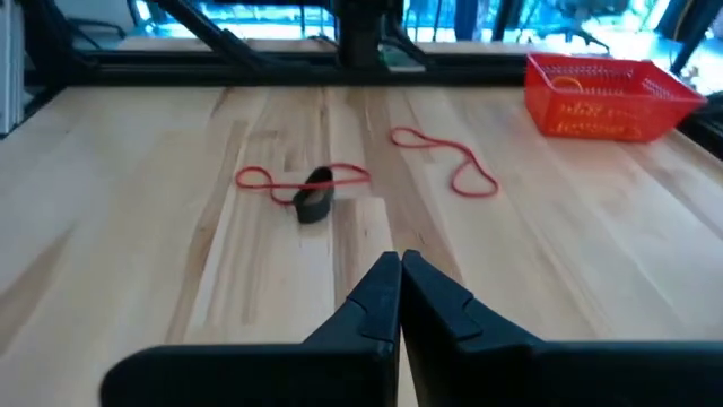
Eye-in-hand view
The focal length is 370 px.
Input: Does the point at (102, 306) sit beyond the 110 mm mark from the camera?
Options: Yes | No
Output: Yes
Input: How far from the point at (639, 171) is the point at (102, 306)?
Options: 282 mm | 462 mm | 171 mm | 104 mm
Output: 462 mm
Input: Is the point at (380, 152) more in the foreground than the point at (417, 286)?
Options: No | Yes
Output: No
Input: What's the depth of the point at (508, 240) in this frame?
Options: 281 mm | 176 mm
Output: 281 mm
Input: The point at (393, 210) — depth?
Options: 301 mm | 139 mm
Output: 301 mm
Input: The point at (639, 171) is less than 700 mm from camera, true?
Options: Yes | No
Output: Yes
